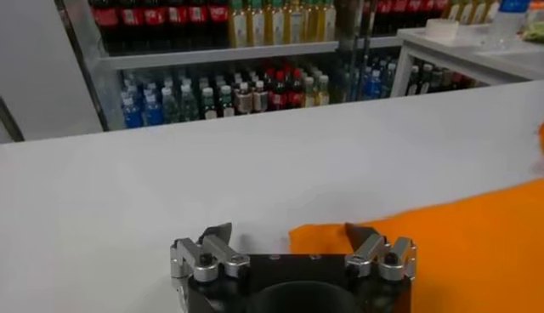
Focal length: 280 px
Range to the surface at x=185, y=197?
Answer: About 11 inches from the camera.
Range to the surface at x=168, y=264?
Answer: About 8 inches from the camera.
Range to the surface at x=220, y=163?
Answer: About 13 inches from the camera.
